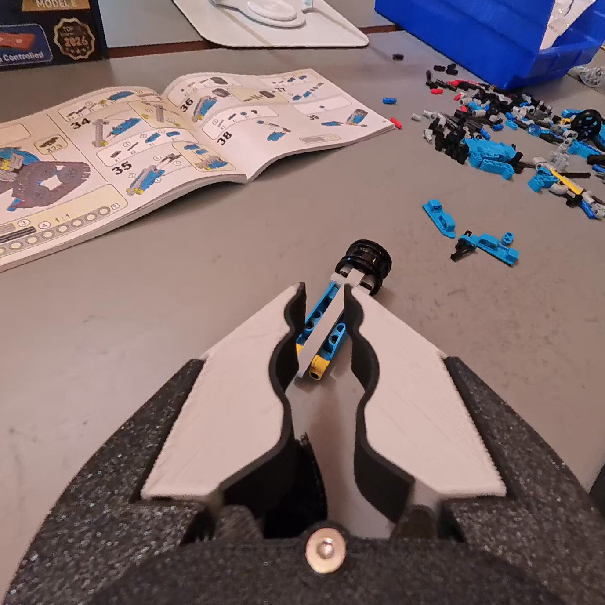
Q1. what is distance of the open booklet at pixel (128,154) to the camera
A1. Close to 0.259 meters.

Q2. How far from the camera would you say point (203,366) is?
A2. That's 0.092 meters.

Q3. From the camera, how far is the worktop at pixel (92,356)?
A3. Maybe 0.183 meters.

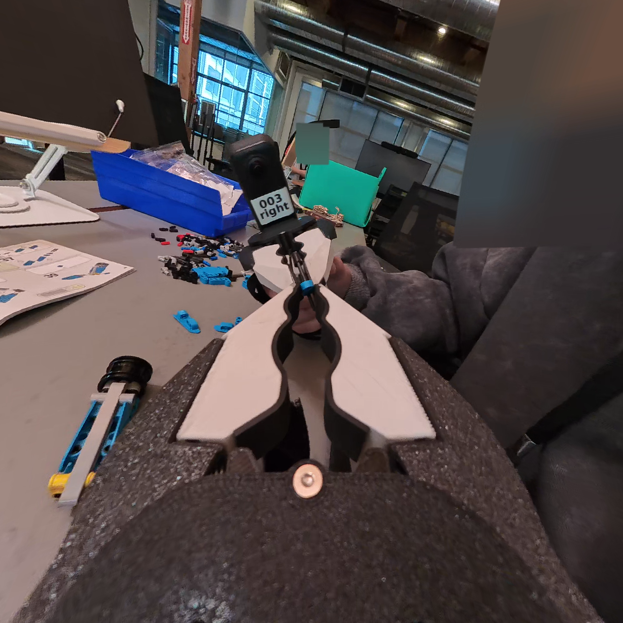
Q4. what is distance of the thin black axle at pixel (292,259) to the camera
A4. Close to 0.169 meters.

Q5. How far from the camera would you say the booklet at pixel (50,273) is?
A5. That's 0.299 meters.

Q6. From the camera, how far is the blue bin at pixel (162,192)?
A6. Maybe 0.535 meters.

